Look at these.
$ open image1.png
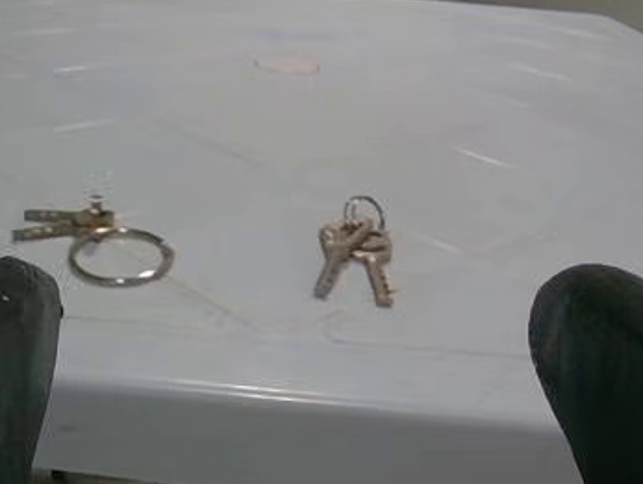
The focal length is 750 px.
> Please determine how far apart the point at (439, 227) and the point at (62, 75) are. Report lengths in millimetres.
304
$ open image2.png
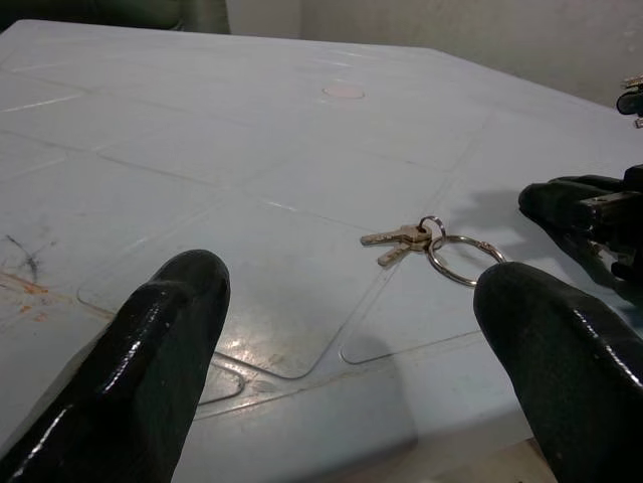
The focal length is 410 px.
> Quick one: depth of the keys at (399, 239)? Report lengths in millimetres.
230
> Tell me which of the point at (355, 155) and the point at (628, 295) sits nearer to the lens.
point at (628, 295)
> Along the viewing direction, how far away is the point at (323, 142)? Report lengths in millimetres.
344
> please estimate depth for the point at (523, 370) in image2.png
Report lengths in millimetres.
83
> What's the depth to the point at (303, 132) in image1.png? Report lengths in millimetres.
452
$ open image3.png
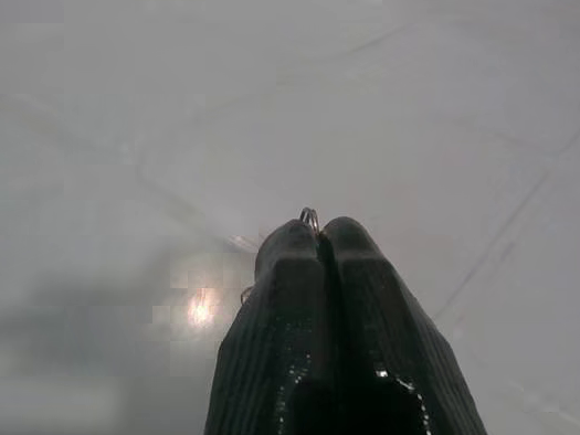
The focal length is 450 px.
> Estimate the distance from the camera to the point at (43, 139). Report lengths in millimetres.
156
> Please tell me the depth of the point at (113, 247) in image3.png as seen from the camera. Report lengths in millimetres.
126
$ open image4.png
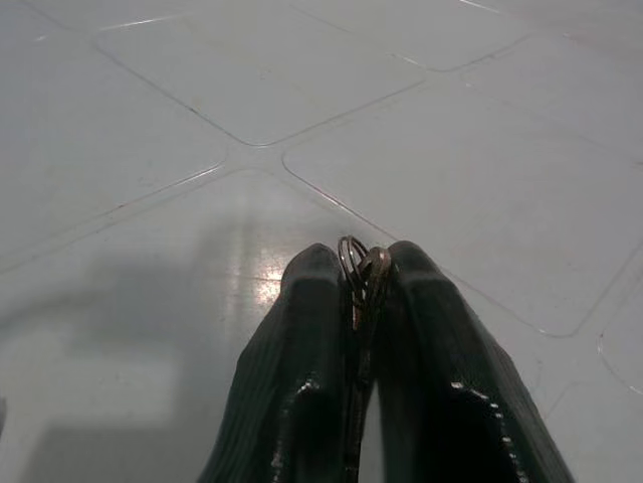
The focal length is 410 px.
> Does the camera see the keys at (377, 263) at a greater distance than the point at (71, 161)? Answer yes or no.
no
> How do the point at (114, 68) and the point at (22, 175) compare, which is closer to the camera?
point at (22, 175)
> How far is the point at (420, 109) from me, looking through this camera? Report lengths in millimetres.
172
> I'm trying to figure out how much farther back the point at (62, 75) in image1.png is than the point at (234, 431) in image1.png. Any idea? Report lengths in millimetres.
274
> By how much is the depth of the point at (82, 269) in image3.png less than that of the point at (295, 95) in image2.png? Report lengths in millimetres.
339
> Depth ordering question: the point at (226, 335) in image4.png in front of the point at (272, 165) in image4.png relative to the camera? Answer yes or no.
yes
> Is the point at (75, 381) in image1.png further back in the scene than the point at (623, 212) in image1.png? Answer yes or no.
no
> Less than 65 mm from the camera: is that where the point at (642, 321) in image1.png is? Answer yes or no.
no
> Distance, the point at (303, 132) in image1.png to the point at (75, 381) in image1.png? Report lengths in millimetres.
256
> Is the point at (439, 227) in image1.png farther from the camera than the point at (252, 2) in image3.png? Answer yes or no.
yes
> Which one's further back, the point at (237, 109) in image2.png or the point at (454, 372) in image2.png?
point at (237, 109) in image2.png
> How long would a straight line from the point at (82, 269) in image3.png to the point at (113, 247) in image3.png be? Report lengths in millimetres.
10
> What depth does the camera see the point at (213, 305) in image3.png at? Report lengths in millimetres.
117
